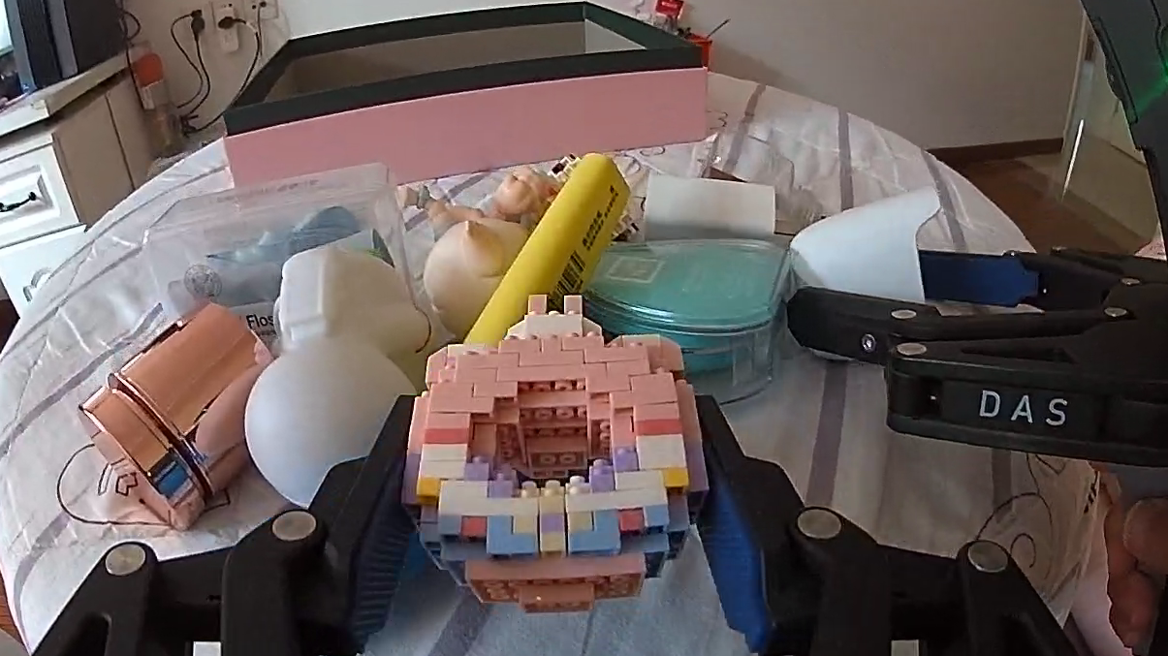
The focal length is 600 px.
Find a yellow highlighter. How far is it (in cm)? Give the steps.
Position in the image: (555, 263)
Opposite edges: (527, 243), (585, 280)
Apparent span = sqrt((585 - 527)**2 + (280 - 243)**2) = 69 px
Actual span ~ 2.0 cm
Distance = focal length * actual span / apparent span = 600 * 2.0 / 69 = 17.4 cm
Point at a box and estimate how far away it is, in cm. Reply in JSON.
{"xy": [464, 92], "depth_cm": 31.0}
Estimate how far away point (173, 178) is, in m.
0.354
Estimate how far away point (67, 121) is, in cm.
83.3
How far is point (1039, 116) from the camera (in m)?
2.180
